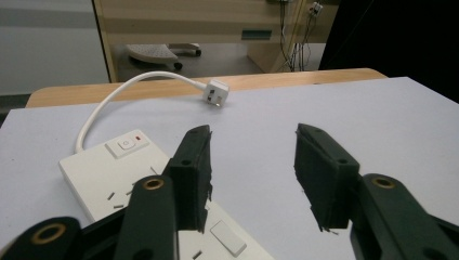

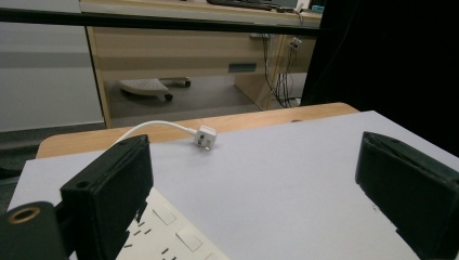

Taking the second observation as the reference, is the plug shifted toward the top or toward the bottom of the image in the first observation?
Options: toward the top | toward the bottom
toward the top
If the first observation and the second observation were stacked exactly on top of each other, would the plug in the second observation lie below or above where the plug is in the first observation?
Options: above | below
below
